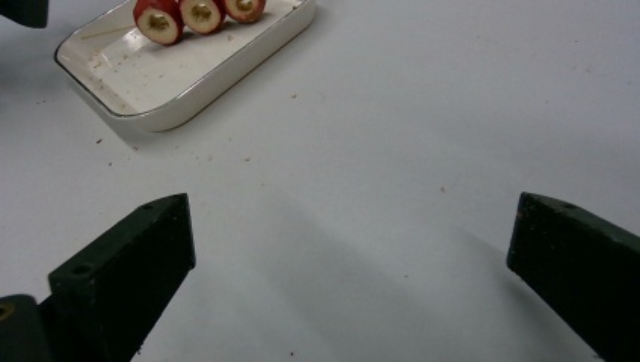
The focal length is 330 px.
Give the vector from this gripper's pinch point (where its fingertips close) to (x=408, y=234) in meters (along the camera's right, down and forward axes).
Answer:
(0.023, 0.013, 0.004)

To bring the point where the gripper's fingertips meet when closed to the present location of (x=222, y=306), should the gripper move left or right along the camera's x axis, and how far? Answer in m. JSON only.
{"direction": "left", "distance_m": 0.043}

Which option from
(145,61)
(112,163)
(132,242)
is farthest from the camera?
(145,61)

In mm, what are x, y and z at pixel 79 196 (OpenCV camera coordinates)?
(-121, 8, 164)

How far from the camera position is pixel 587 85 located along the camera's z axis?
0.450 feet

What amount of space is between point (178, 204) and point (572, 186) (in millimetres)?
128

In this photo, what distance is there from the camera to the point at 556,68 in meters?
0.146

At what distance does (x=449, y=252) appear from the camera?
11.0 cm

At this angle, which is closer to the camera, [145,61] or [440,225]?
[440,225]

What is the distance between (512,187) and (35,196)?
226mm

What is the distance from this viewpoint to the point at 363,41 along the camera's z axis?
0.621 feet

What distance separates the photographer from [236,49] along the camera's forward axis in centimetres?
20.7

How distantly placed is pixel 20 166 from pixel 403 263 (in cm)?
22.1

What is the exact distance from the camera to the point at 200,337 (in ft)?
0.363

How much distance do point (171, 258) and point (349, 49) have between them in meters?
0.153

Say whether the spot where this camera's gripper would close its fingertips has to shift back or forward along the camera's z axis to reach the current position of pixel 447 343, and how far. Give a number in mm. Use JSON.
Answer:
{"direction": "back", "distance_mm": 18}

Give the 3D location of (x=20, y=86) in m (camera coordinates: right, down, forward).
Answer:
(-0.229, -0.072, 0.249)

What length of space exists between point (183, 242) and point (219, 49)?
0.164m

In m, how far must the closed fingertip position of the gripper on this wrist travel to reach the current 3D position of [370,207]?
0.018

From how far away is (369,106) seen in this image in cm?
15.8

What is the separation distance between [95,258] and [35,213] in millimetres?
145

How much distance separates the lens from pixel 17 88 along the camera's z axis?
0.249 meters

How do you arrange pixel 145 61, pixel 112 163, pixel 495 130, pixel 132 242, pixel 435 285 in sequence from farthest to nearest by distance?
pixel 145 61 > pixel 112 163 > pixel 495 130 > pixel 435 285 > pixel 132 242

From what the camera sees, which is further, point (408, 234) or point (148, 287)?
point (408, 234)

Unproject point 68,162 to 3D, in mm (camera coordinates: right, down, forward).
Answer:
(-141, -10, 183)

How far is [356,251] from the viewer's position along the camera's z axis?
11.7 cm
